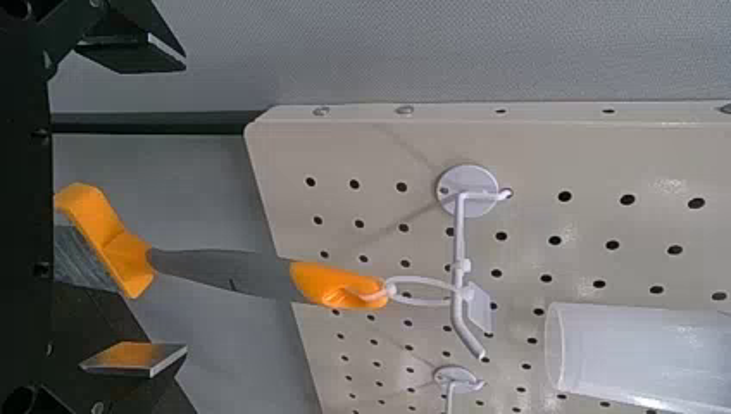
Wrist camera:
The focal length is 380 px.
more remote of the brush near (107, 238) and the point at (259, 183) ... the point at (259, 183)
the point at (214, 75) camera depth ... 24.0 cm
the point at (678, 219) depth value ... 18.6 cm
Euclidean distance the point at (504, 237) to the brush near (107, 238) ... 21.0 cm
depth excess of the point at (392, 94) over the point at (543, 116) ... 3.4 cm
